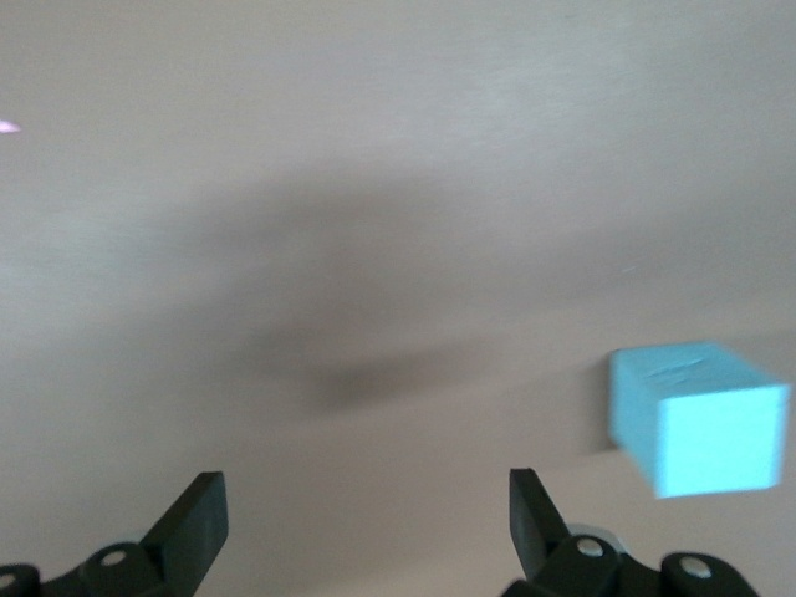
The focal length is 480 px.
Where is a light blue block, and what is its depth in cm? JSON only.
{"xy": [698, 416], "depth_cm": 23.4}
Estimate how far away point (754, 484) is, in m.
0.242
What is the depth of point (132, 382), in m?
0.300
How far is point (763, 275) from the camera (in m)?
0.278
